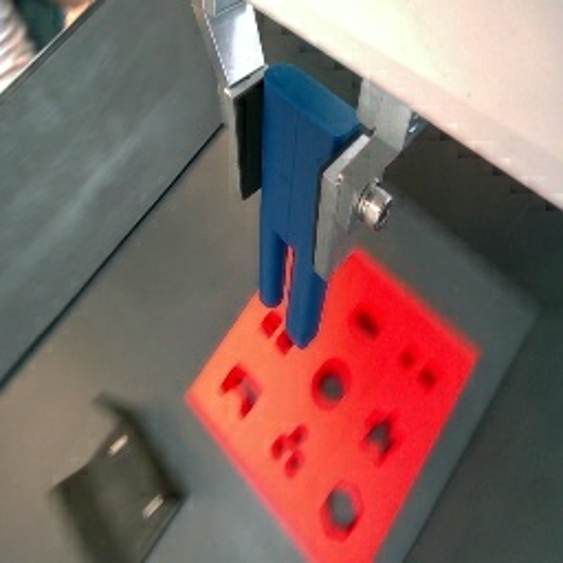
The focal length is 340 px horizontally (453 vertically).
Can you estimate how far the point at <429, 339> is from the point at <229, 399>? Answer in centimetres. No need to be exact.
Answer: ~23 cm
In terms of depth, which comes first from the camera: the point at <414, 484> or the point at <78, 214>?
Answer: The point at <414, 484>
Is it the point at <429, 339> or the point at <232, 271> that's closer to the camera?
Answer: The point at <429, 339>
